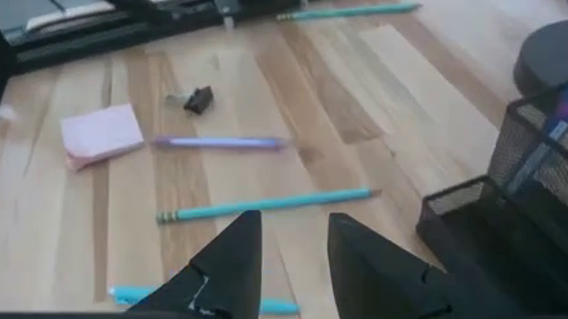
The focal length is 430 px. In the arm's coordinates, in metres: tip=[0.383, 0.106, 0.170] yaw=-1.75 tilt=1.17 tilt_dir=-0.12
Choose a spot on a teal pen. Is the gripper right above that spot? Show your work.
Teal pen: at (120, 294)
Spot straight below the gripper: below the picture
Gap right in the picture ≈ -0.133 m
Gap up in the picture ≈ 0.085 m
Picture right, in the arm's axes = (cos(yaw), sin(yaw)) = (cos(-1.75), sin(-1.75)) = (-0.178, -0.984)
Picture up, in the arm's axes = (-sin(yaw), cos(yaw)) = (0.984, -0.178)
Move = gap right * picture right + gap up * picture up = -0.133 * (-0.178, -0.984) + 0.085 * (0.984, -0.178) = (0.107, 0.116) m
Goal = tip + move = (0.383, 0.106) + (0.107, 0.116) = (0.490, 0.222) m
Distance to move = sqrt(0.107^2 + 0.116^2) = 0.158 m
Lined up (within 0.02 m)? 0.158 >= 0.02, so no
